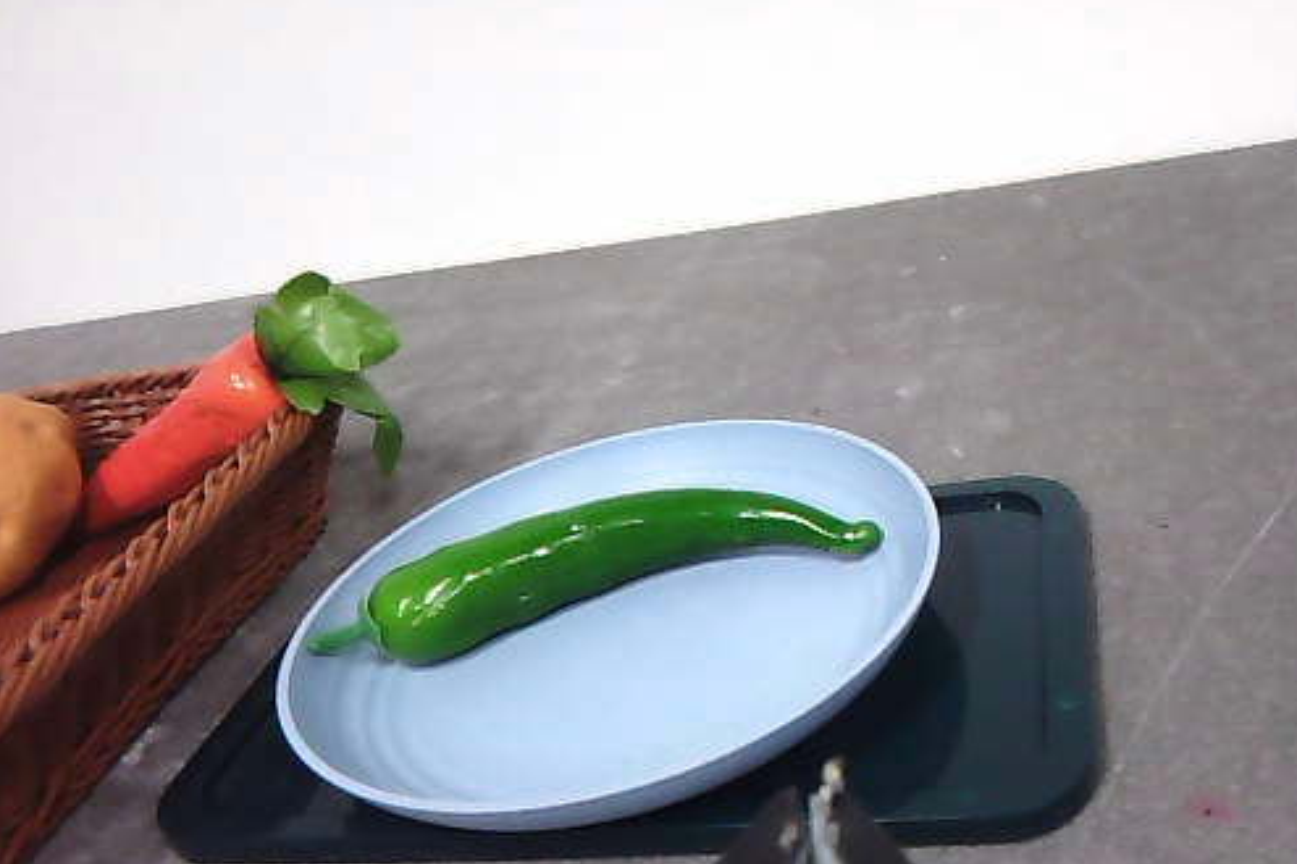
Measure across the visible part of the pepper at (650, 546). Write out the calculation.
True size: about 14.6 cm
Edge pixels: (358, 620), (811, 506)
Size in pixels = sqrt((811 - 358)^2 + (620 - 506)^2) = 467 px
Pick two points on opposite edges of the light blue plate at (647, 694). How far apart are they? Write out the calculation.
True size: about 19.0 cm
Edge pixels: (287, 736), (935, 520)
Size in pixels = sqrt((935 - 287)^2 + (736 - 520)^2) = 683 px
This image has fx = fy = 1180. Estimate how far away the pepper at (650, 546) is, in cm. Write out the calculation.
Distance = focal length * true size / size in pixels = 1180 * 14.6 / 467 = 36.9 cm
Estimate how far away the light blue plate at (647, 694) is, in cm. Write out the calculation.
Distance = focal length * true size / size in pixels = 1180 * 19.0 / 683 = 32.8 cm
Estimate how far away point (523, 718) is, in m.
0.35
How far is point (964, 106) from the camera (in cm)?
68.2
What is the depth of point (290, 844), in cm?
32.6
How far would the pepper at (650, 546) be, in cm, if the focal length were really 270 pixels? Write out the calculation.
Distance = focal length * true size / size in pixels = 270 * 14.6 / 467 = 8.4 cm
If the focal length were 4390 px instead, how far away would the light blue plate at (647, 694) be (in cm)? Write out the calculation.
Distance = focal length * true size / size in pixels = 4390 * 19.0 / 683 = 122.1 cm
